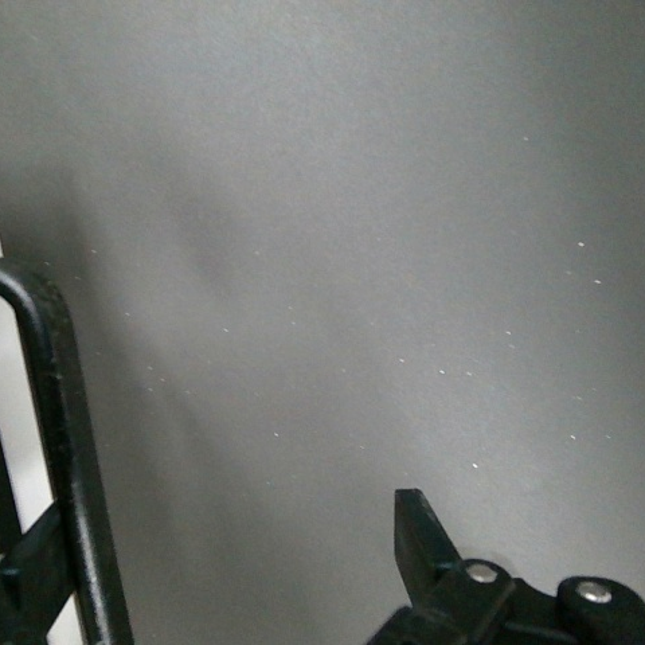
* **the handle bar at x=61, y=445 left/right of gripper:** left
